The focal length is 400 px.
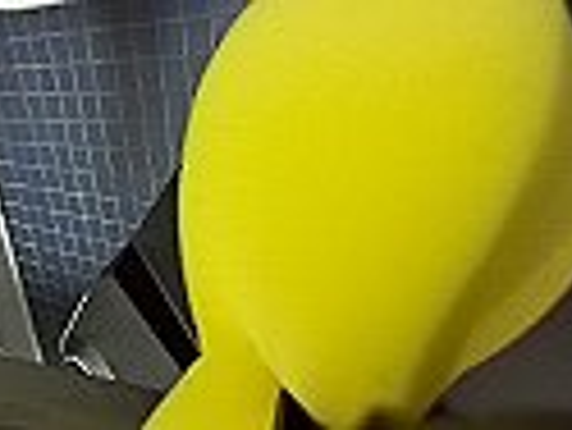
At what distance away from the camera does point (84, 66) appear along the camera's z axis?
0.704 metres

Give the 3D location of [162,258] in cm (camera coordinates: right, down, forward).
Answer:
(-14.7, 5.2, 46.3)

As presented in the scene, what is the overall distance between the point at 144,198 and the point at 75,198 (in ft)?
0.673

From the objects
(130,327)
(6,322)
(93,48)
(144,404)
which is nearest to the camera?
(144,404)

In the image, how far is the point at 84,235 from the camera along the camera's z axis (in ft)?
2.830

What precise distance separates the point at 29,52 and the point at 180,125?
0.385m

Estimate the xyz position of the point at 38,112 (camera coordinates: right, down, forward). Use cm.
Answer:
(-51.5, -21.5, 79.4)

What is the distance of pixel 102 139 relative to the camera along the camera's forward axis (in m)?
0.743

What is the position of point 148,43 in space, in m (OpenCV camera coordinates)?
(-0.220, -0.275, 0.625)

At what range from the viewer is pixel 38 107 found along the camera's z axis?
2.593ft

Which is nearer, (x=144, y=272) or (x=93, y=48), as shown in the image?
(x=144, y=272)

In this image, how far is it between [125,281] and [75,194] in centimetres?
47.8

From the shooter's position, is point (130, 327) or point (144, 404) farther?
point (130, 327)

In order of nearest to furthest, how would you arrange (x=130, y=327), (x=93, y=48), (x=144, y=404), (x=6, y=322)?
(x=144, y=404) → (x=130, y=327) → (x=93, y=48) → (x=6, y=322)

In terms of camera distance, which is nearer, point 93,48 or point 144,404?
point 144,404

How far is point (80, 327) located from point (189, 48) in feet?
1.405

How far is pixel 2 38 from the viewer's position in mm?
773

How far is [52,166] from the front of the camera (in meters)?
0.831

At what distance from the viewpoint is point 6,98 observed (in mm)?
823

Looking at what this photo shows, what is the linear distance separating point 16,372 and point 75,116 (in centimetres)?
67.7

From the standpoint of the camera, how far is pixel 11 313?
1.031 m

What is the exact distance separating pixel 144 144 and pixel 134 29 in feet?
0.613

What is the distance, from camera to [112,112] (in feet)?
2.326
